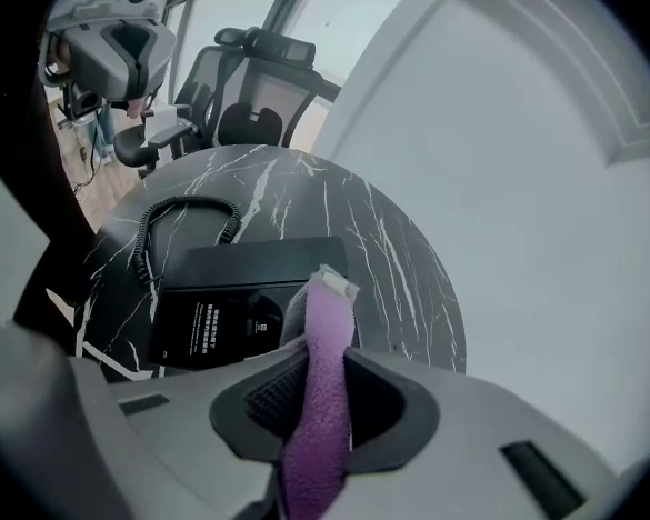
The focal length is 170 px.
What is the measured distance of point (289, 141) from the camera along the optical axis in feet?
2.526

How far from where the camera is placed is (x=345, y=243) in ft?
1.062

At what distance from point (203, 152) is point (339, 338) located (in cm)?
44.9

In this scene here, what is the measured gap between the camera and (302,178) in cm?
39.2

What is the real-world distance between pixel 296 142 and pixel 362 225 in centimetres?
70.4

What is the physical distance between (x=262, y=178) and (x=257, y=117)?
0.667m

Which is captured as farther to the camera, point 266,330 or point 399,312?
point 399,312

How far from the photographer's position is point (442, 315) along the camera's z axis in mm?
345

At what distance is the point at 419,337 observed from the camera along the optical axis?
0.907ft

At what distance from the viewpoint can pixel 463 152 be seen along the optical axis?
0.484m

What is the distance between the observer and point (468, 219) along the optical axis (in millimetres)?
601

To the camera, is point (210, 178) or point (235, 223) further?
point (210, 178)

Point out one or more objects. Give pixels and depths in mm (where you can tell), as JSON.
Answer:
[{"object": "black desk phone", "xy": [238, 300], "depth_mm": 130}, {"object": "purple cloth", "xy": [321, 429]}]

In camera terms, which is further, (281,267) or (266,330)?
(281,267)

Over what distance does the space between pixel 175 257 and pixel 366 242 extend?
12.91 inches

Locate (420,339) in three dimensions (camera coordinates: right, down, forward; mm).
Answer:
(182, 149, 274)

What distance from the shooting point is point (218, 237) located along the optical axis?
0.216 m

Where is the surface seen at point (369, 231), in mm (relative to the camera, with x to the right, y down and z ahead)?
(104, -67, 384)
